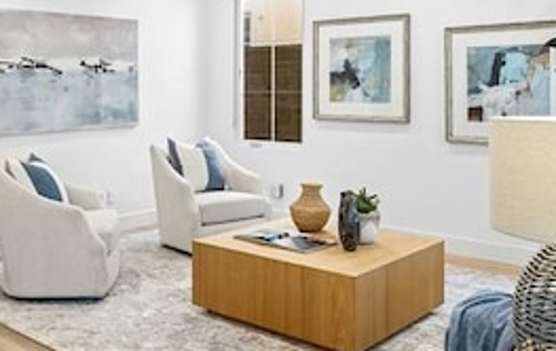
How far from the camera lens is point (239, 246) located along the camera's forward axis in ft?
12.7

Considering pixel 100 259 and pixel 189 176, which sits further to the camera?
pixel 189 176

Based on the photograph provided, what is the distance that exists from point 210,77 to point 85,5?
1.82m

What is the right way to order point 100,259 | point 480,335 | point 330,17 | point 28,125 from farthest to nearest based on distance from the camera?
1. point 330,17
2. point 28,125
3. point 100,259
4. point 480,335

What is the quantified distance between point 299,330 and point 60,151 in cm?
294

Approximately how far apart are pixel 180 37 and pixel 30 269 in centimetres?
336

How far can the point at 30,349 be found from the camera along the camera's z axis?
10.9ft

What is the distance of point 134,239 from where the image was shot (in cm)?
575

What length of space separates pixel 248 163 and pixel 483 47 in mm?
2565

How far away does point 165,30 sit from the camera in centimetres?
644

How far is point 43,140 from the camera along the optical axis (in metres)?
5.34

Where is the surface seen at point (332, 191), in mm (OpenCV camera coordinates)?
(472, 131, 6308)

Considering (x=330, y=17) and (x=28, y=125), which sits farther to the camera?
(x=330, y=17)

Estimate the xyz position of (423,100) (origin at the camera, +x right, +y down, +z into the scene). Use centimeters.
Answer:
(118, -64, 574)

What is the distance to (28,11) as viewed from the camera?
507 centimetres

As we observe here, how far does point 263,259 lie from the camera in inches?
144

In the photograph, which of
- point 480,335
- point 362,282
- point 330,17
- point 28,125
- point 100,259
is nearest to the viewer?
point 480,335

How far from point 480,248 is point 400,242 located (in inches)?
65.3

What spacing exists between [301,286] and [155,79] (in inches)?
138

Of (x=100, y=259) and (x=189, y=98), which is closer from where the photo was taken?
(x=100, y=259)

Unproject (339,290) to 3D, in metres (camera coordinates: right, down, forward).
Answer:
(0.28, 0.55, 3.39)

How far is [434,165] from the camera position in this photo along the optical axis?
5.72 m

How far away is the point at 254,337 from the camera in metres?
3.64
